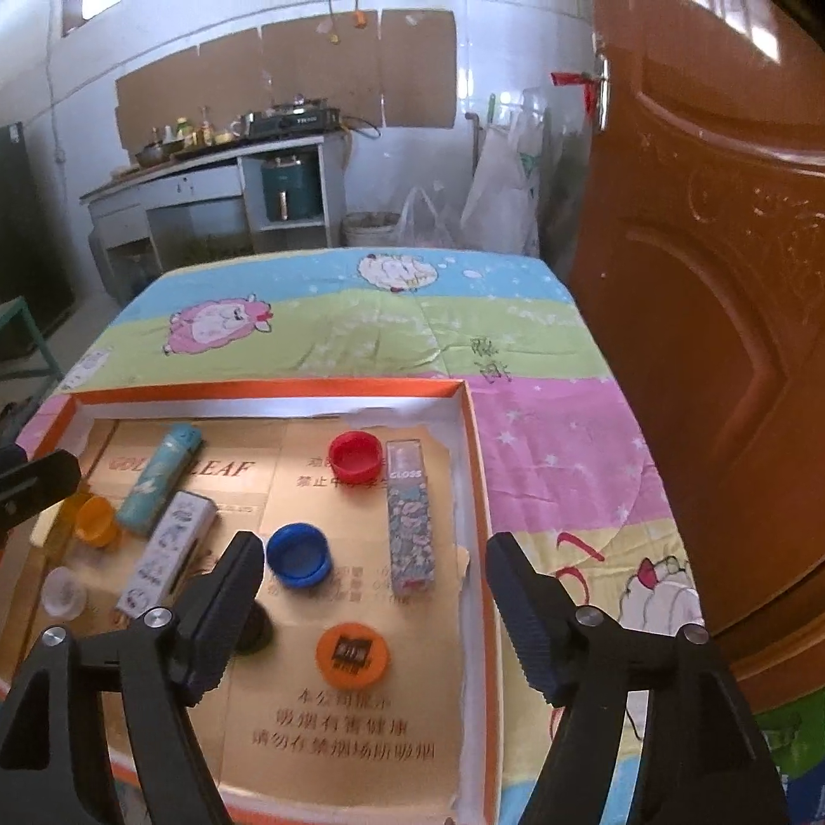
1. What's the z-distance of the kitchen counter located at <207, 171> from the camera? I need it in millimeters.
approx. 1164 mm
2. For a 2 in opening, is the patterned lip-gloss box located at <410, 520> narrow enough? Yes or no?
yes
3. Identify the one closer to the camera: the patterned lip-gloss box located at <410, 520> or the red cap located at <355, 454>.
the patterned lip-gloss box
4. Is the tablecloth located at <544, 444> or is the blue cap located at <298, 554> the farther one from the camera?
the tablecloth
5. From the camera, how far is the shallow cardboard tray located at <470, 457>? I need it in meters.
approx. 0.198 m
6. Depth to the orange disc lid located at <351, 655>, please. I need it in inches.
approx. 5.5 in
